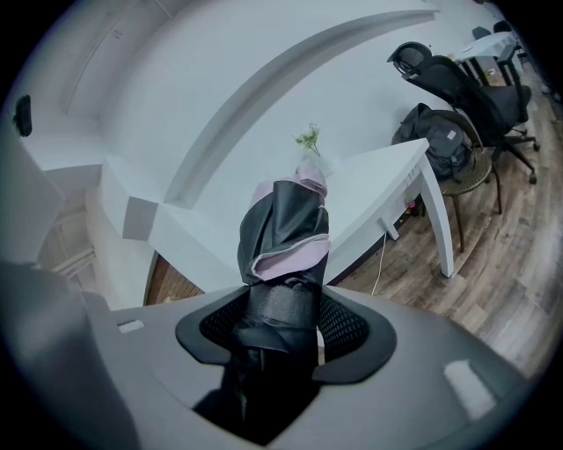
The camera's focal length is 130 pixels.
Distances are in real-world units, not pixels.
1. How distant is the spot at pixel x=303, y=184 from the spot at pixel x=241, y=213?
about 33.4 in
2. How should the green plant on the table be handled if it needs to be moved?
Hold it gently from its base and keep it upright so the stems aren't bent.
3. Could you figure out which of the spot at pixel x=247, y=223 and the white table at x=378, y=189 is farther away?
the white table at x=378, y=189
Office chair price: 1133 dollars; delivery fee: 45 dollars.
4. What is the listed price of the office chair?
The office chair is listed at 1133 dollars.
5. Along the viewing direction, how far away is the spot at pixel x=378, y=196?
about 10.4 in
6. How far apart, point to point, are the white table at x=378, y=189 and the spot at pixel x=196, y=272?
about 45.0 in
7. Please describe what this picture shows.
A wide-angle gripper view shows a dark item with pale pink edges up close, with a white table, a small green plant, a black office chair and a backpack in a room with a wood-look floor.
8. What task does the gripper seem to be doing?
Handling a black and pink item
